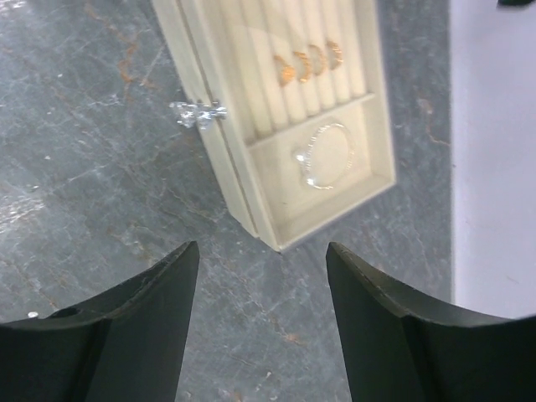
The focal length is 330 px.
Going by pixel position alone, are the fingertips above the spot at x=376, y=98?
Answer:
no
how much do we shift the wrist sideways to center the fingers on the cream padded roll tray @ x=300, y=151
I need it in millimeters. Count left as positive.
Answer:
-30
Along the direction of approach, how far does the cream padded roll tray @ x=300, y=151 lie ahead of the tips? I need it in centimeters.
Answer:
12.2
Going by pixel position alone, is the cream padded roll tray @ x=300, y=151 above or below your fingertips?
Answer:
above
